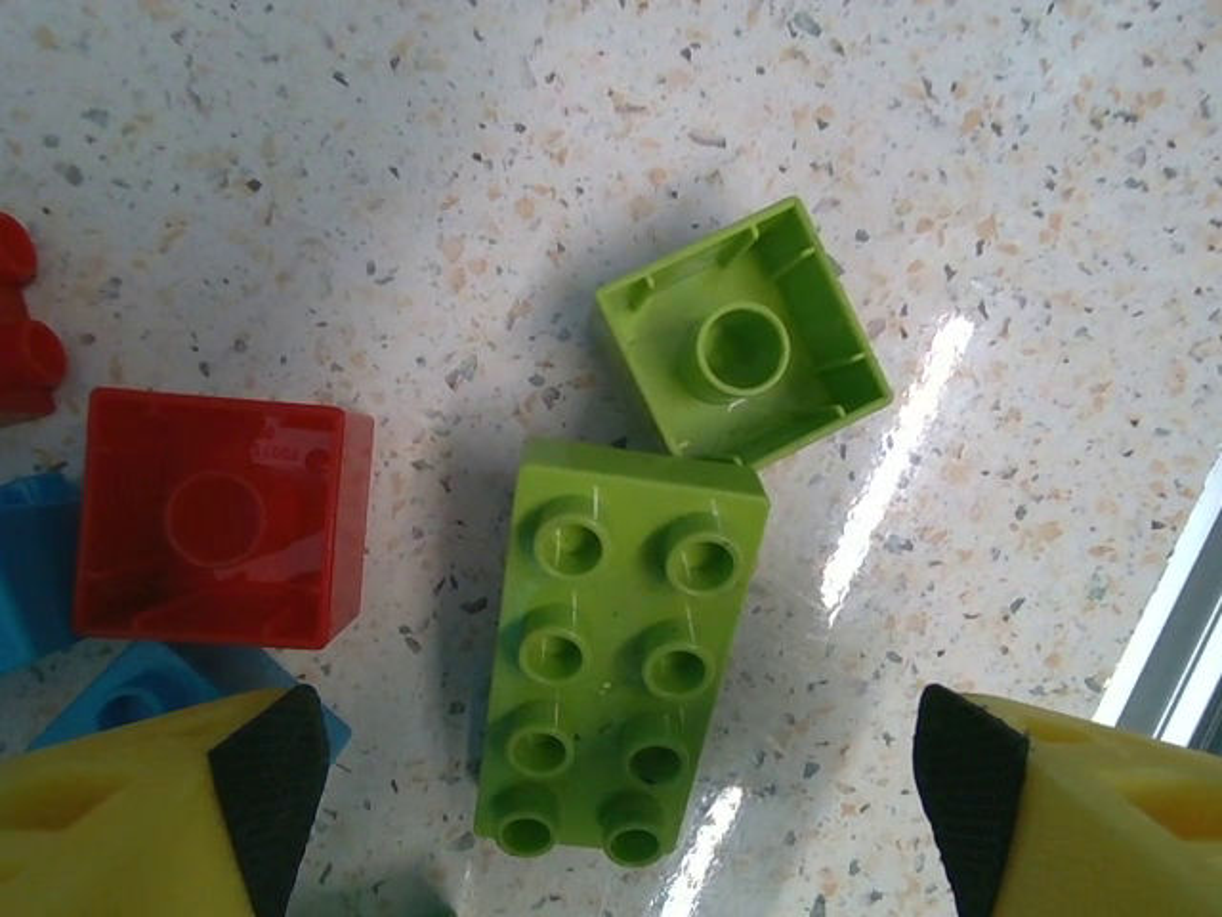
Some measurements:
For the lime green studded plastic brick located at <634, 545>, the width is 30 millimeters.
The camera sees the lime green studded plastic brick located at <634, 545> at a depth of 93 millimeters.
